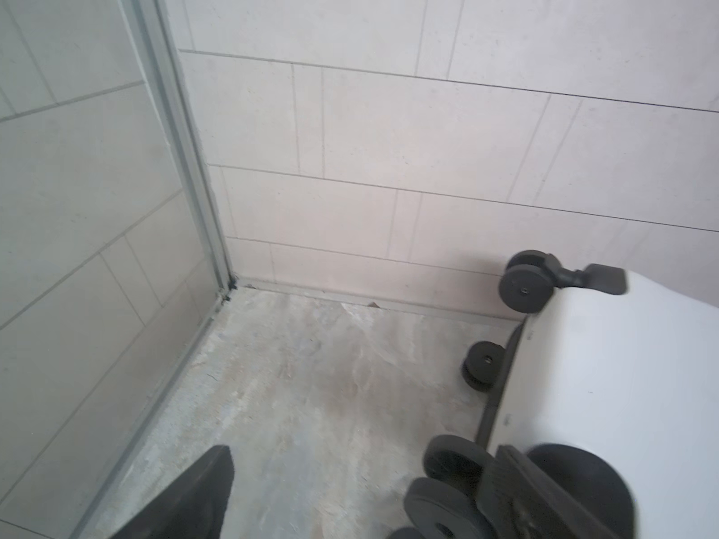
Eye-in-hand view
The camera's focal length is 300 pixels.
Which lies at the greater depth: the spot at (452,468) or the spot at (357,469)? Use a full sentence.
Seen from the camera, of the spot at (452,468) and the spot at (357,469) the further one is the spot at (357,469).

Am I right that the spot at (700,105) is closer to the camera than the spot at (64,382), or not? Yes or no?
no

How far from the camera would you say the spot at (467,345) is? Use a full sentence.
The camera sees the spot at (467,345) at a depth of 47.0 centimetres.

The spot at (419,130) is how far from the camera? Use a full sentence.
Measured from the camera, the spot at (419,130) is 41.7 centimetres away.

